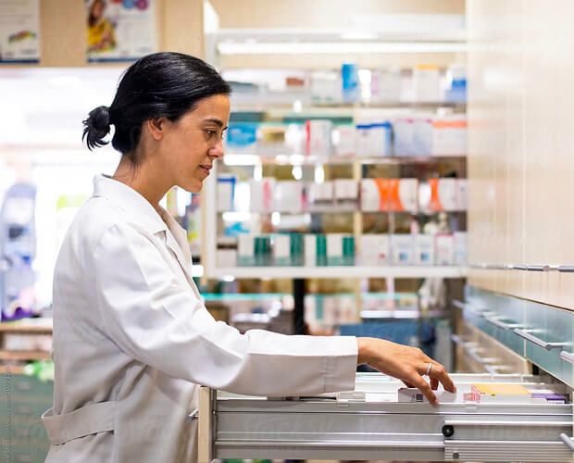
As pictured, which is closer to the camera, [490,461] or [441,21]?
[490,461]

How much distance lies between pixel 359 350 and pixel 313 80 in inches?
123

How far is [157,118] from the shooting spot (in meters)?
1.74

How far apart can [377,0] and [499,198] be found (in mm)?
1904

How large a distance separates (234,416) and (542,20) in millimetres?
1362

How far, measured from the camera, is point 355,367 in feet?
5.07

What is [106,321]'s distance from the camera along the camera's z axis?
5.14 feet

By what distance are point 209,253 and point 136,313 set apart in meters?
2.99

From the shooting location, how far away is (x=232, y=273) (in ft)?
14.7

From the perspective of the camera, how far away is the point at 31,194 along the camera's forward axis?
7703 mm

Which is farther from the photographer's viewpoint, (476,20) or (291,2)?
(291,2)

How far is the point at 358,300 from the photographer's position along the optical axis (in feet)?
16.7

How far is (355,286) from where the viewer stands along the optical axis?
5.13m

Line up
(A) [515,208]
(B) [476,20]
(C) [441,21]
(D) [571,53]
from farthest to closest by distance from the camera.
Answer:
1. (C) [441,21]
2. (B) [476,20]
3. (A) [515,208]
4. (D) [571,53]

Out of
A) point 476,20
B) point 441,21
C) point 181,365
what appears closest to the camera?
point 181,365

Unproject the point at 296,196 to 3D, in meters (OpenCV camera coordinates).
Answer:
(0.05, -0.18, 4.54)

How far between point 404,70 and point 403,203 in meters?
0.69

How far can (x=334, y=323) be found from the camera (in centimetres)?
505

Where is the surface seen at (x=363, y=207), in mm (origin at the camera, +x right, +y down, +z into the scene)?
(400, -124, 4527)

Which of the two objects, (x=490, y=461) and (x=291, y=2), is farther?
(x=291, y=2)

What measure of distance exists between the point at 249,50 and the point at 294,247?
1.05m

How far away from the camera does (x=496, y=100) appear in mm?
3193

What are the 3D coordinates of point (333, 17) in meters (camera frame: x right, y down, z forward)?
(0.25, -1.15, 4.65)
